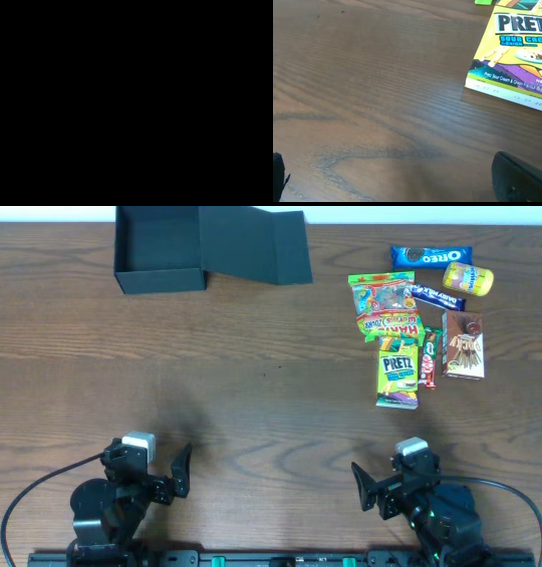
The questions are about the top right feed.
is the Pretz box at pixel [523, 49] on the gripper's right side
yes
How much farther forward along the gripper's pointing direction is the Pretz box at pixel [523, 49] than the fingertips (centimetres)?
Approximately 13 centimetres.
